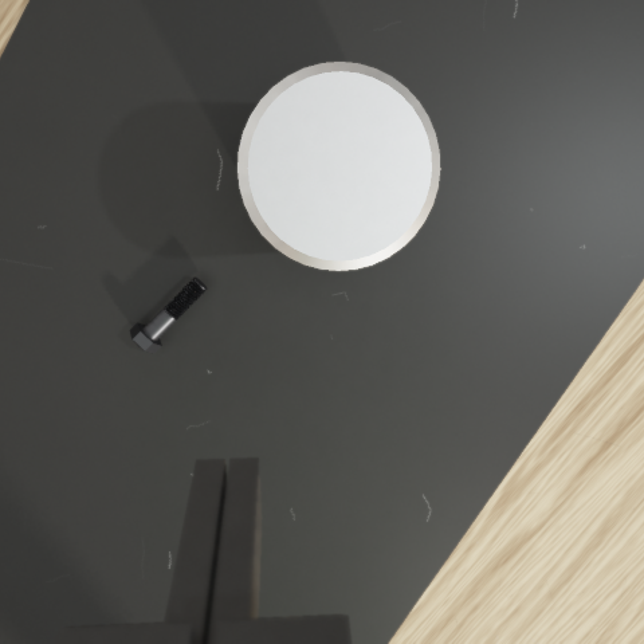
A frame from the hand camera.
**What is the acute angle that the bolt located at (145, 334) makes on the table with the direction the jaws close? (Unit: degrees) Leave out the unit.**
43

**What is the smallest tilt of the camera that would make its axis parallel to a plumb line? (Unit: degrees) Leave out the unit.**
11

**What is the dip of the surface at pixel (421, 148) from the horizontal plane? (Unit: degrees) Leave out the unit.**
1

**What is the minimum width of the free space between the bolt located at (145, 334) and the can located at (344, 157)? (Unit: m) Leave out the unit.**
0.05

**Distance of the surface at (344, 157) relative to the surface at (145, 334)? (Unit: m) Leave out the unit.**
0.16

